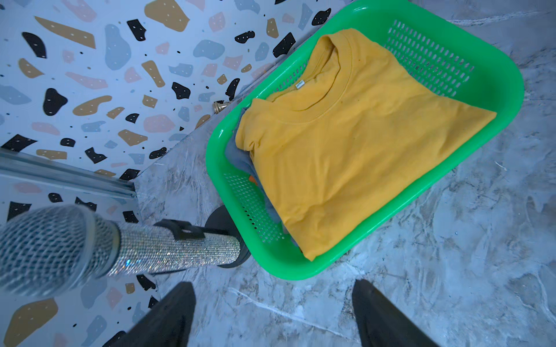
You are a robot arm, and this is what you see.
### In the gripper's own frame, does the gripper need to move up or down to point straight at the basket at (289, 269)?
down

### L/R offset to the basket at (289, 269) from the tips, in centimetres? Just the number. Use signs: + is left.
-1.8

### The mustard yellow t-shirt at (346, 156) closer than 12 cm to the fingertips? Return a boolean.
False

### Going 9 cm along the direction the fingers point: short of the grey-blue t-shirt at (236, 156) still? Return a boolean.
True

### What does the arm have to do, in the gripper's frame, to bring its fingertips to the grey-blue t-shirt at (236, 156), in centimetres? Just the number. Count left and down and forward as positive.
+6.1, +2.3, +22.8

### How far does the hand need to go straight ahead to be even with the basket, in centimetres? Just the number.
10.7

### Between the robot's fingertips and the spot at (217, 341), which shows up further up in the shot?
The robot's fingertips

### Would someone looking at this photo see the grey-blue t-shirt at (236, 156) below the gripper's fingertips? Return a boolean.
False

